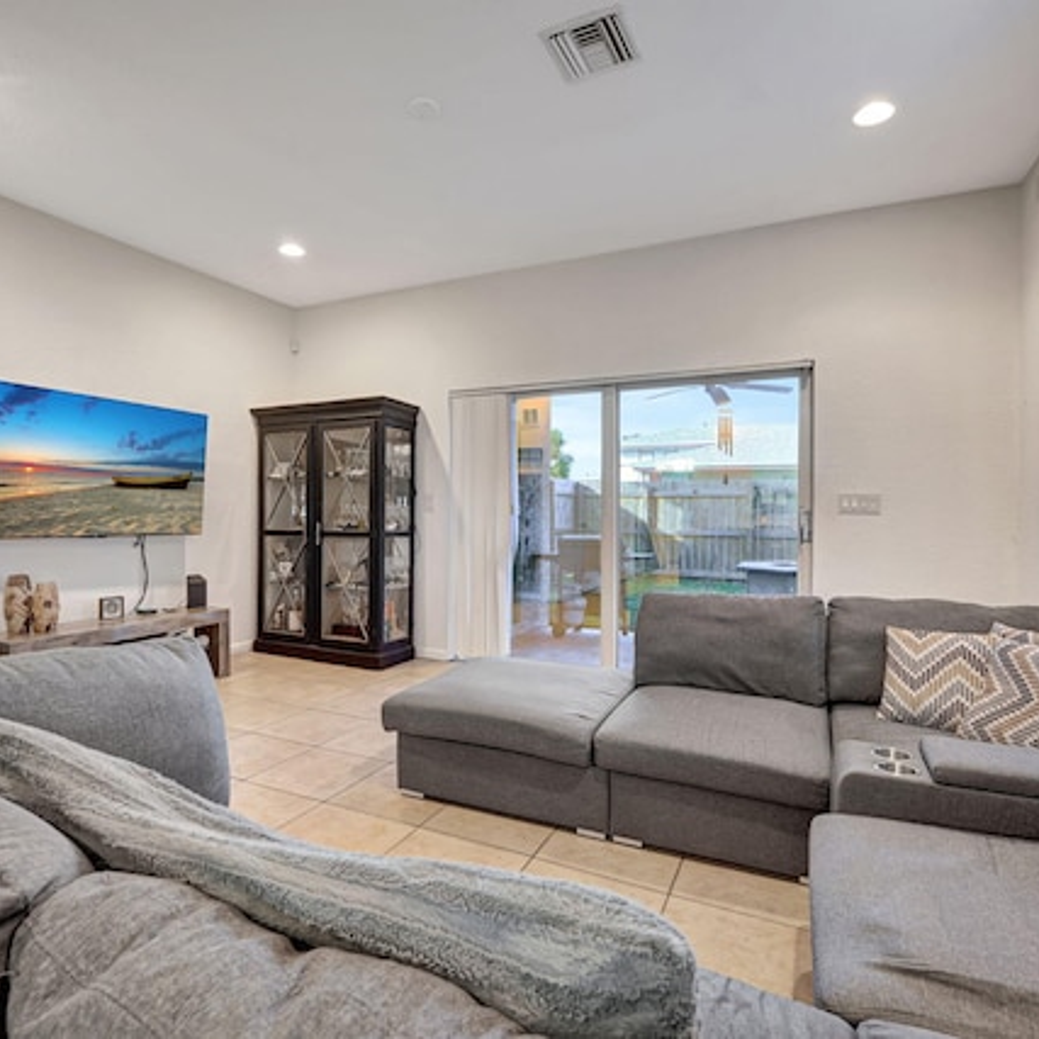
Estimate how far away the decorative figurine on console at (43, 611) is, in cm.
351.2
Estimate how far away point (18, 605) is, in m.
3.46
